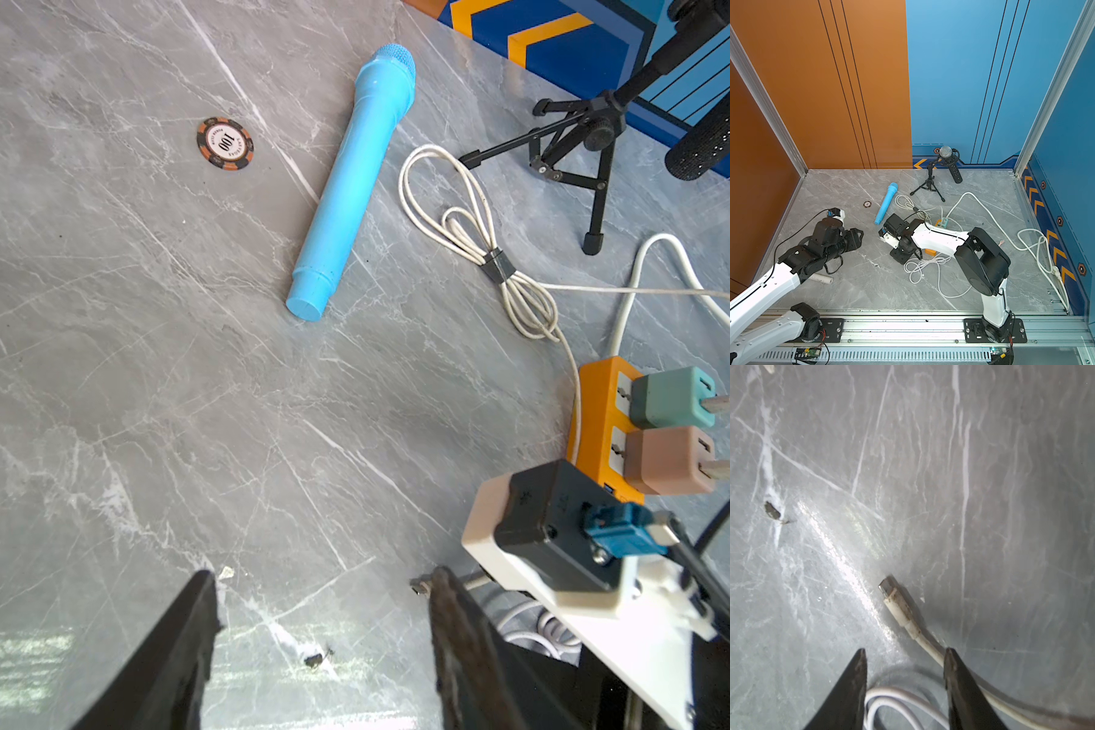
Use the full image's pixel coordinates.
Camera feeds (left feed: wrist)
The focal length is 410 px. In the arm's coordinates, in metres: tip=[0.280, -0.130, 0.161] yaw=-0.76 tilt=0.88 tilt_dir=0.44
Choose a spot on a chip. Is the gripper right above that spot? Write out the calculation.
Chip: pixel (225, 143)
Where the gripper would land: (217, 544)
Offset right in the picture ≈ -0.016 m
Offset up in the picture ≈ 0.247 m
Picture right, in the arm's axes = (cos(yaw), sin(yaw)) = (cos(-0.76), sin(-0.76)) = (0.725, -0.689)
Picture up, in the arm's axes = (-sin(yaw), cos(yaw)) = (0.689, 0.725)
Move = offset right * picture right + offset up * picture up = -0.016 * (0.725, -0.689) + 0.247 * (0.689, 0.725) = (0.159, 0.190) m
New position = tip + move = (0.280, -0.130) + (0.159, 0.190) = (0.439, 0.060) m
Length of the move = sqrt(0.159^2 + 0.190^2) = 0.248 m
Lined up (within 0.02 m)? 0.248 >= 0.02, so no
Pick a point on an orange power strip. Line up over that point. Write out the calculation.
Orange power strip: pixel (599, 403)
Where the gripper would land: (217, 544)
Offset right in the picture ≈ 0.295 m
Offset up in the picture ≈ 0.093 m
Picture right, in the arm's axes = (cos(yaw), sin(yaw)) = (cos(-0.76), sin(-0.76)) = (0.725, -0.689)
Picture up, in the arm's axes = (-sin(yaw), cos(yaw)) = (0.689, 0.725)
Move = offset right * picture right + offset up * picture up = 0.295 * (0.725, -0.689) + 0.093 * (0.689, 0.725) = (0.278, -0.136) m
New position = tip + move = (0.280, -0.130) + (0.278, -0.136) = (0.558, -0.266) m
Length of the move = sqrt(0.278^2 + (-0.136)^2) = 0.309 m
Lined up to begin with (within 0.02 m)? 0.309 >= 0.02, so no
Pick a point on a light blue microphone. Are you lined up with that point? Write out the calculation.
Light blue microphone: pixel (352, 183)
Where the gripper would land: (217, 544)
Offset right in the picture ≈ 0.069 m
Offset up in the picture ≈ 0.220 m
Picture right, in the arm's axes = (cos(yaw), sin(yaw)) = (cos(-0.76), sin(-0.76)) = (0.725, -0.689)
Picture up, in the arm's axes = (-sin(yaw), cos(yaw)) = (0.689, 0.725)
Move = offset right * picture right + offset up * picture up = 0.069 * (0.725, -0.689) + 0.220 * (0.689, 0.725) = (0.202, 0.112) m
New position = tip + move = (0.280, -0.130) + (0.202, 0.112) = (0.482, -0.018) m
Length of the move = sqrt(0.202^2 + 0.112^2) = 0.231 m
Lined up (within 0.02 m)? 0.231 >= 0.02, so no
